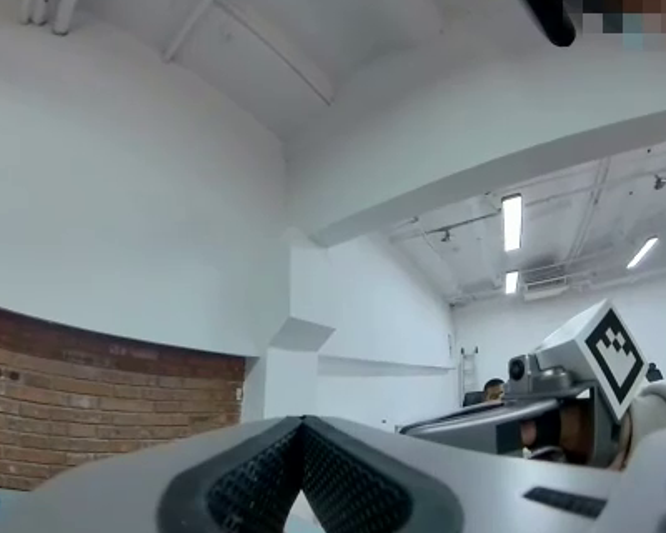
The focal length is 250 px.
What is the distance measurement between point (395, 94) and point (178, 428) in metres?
2.22

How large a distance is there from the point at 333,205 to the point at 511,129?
984mm

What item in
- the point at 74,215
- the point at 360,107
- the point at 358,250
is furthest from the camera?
the point at 358,250

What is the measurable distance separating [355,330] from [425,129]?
62.53 inches

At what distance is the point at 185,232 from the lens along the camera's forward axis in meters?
1.08

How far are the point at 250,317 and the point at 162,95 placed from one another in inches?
54.52

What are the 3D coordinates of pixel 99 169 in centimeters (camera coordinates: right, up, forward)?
(-96.1, 44.7, 77.7)

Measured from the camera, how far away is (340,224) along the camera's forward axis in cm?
145.2

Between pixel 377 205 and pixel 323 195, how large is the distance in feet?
1.31

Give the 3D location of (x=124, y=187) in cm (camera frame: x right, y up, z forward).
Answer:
(-88.8, 37.2, 86.5)

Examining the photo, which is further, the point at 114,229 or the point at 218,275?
the point at 218,275

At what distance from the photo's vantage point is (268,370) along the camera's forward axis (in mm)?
1204

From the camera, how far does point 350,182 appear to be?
57.25 inches

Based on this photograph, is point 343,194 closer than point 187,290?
No

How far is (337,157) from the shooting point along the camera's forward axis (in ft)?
5.23

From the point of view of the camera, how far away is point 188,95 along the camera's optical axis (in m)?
1.29

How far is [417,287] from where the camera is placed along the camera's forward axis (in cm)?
413.7

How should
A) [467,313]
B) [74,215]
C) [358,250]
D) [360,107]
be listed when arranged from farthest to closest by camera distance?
[467,313] > [358,250] > [360,107] > [74,215]

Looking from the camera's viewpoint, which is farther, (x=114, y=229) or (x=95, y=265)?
(x=114, y=229)

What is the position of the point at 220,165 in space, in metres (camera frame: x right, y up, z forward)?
(-0.654, 0.618, 1.380)

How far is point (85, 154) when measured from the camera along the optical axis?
73.1 centimetres

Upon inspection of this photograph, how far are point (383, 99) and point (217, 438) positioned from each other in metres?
1.88

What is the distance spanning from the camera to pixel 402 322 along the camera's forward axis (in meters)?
3.14
